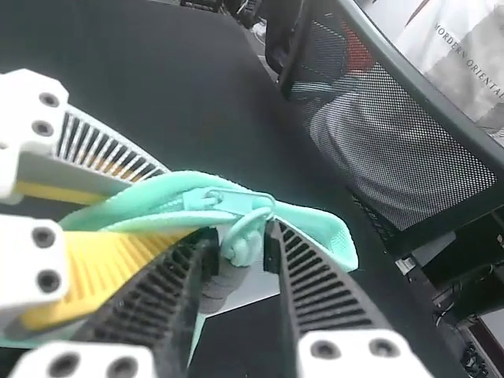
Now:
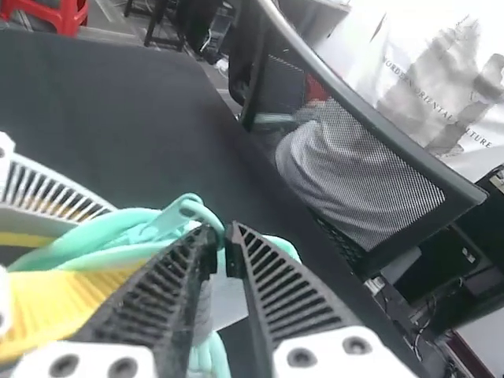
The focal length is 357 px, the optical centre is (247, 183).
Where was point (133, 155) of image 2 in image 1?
[169, 118]
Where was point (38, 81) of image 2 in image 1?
[77, 36]
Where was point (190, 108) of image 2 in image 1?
[227, 72]
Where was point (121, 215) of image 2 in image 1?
[175, 178]
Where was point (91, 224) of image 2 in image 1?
[144, 185]
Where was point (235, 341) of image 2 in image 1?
[264, 311]
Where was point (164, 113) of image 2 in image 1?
[200, 75]
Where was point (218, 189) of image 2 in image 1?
[252, 158]
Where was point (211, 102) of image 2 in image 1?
[249, 67]
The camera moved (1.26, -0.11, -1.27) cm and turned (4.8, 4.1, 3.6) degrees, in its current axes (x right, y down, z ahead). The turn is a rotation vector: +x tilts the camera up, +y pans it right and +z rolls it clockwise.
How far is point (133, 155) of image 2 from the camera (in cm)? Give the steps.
Match in image 1: (169, 118)
Lens distortion: small
Corrected for the turn = (169, 118) rotated by (-4.8, -4.1, -3.6) degrees = (140, 153)
Parallax in x = 140 - 133 = 7 px, too small to triangulate
Depth by eye: about 47.5 cm
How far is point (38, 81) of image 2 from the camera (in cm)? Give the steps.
Match in image 1: (77, 36)
Lens distortion: small
Corrected for the turn = (77, 36) rotated by (-4.8, -4.1, -3.6) degrees = (42, 77)
Parallax in x = 42 - 38 = 4 px, too small to triangulate
Depth by eye: about 48.2 cm
